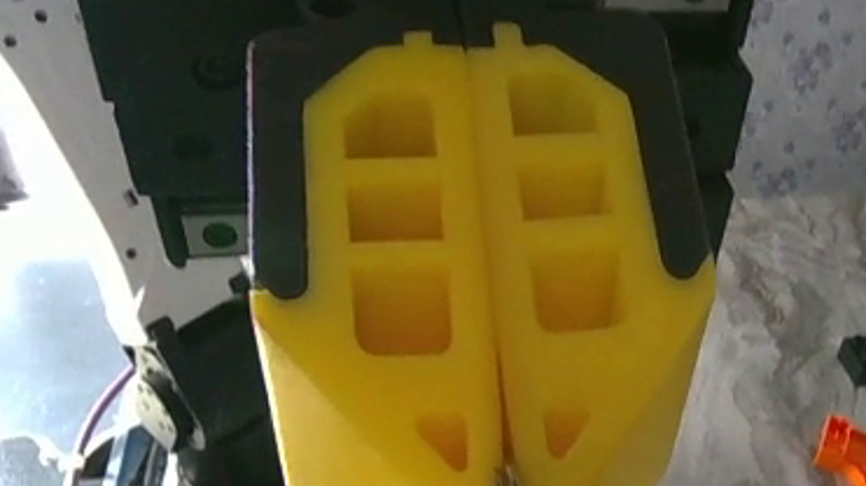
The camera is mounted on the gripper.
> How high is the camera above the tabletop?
~0.479 m
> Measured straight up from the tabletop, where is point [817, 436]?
~0.000 m
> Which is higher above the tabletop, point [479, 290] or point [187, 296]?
Point [479, 290]
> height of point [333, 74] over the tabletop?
~0.424 m
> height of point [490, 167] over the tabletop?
~0.419 m
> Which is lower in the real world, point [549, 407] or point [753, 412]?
Point [753, 412]
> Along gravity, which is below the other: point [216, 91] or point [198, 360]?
Point [198, 360]
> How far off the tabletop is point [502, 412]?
~0.406 m
